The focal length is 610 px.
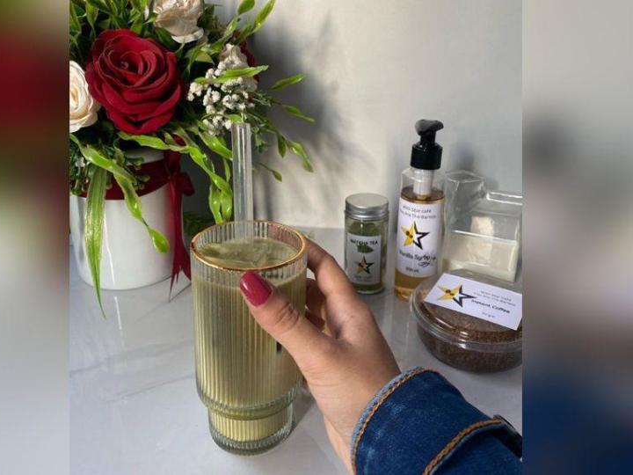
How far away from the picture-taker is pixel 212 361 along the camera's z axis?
0.57 meters

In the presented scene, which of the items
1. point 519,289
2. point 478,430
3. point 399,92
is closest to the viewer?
point 478,430

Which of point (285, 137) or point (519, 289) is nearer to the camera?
point (519, 289)

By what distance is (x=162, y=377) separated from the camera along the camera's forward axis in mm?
716

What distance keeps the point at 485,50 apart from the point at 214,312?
23.2 inches

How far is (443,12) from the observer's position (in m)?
0.88

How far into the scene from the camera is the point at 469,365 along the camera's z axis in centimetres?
73

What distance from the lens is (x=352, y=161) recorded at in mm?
1012

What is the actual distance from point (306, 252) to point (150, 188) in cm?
33

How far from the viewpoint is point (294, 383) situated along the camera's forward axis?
595 millimetres

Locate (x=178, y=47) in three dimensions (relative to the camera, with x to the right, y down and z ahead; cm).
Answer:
(-18, -25, 80)

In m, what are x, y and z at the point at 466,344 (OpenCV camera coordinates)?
(0.17, 0.12, 0.71)

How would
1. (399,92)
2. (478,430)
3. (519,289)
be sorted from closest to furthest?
(478,430), (519,289), (399,92)

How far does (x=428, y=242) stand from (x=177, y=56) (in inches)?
16.6

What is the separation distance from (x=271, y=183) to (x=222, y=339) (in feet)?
1.77

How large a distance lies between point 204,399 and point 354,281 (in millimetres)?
356

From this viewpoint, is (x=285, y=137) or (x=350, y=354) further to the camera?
(x=285, y=137)

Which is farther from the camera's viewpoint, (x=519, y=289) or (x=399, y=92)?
(x=399, y=92)

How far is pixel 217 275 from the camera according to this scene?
525 millimetres

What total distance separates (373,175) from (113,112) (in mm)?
451

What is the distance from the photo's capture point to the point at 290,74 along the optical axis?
97 cm

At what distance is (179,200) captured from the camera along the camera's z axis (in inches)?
33.3

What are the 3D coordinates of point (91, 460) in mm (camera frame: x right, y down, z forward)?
(-221, 219, 591)
